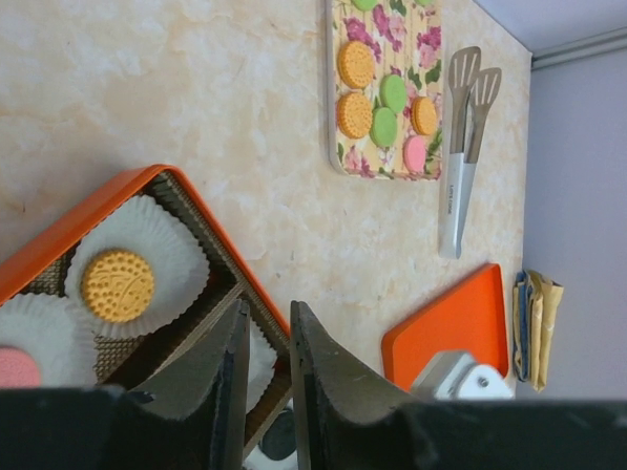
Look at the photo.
- side shift to align with the orange box at (30,272) (centimetres; count left as positive): 13.1
- lateral move to align with the pink cookie at (3,367) (centimetres; positive means left): 15.9
- the orange box at (30,272) range from camera (centimetres): 24.8
